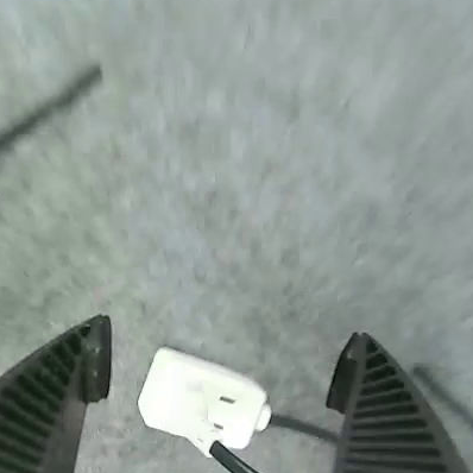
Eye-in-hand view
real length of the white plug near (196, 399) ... 51 millimetres
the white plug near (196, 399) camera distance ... 220 millimetres
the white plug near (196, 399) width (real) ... 34 millimetres
